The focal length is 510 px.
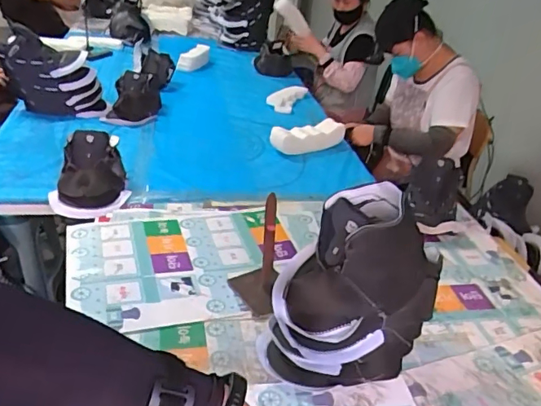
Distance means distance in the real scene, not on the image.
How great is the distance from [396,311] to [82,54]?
1.425 meters

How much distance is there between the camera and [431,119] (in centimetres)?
219.5

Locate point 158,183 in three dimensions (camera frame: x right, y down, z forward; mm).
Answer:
(-325, -56, 1484)

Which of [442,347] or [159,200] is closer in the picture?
[442,347]

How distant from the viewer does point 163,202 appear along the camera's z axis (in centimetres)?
136.9

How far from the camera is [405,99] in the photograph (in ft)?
7.425

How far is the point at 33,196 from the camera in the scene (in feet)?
4.374

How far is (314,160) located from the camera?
1812 mm

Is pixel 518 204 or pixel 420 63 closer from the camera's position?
pixel 518 204

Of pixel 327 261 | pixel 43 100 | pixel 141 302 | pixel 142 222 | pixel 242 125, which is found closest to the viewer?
pixel 327 261

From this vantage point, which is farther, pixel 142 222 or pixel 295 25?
pixel 295 25

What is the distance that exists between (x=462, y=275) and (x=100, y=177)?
3.142 feet

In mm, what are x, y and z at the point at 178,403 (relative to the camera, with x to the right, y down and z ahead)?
(-74, 161, 411)

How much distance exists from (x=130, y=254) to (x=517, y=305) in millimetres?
893

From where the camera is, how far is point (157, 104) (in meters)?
1.778

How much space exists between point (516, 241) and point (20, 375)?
5.088ft

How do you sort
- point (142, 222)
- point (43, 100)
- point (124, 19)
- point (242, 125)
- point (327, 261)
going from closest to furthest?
point (327, 261) < point (142, 222) < point (43, 100) < point (242, 125) < point (124, 19)

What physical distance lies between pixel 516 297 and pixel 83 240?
1.024 metres

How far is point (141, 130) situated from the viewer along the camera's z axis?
1770mm

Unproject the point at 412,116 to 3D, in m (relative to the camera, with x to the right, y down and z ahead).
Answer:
(0.605, -0.366, 2.178)

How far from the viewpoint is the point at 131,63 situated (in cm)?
222.9

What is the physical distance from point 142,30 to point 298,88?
0.825 m

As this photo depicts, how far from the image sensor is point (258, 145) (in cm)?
174.7
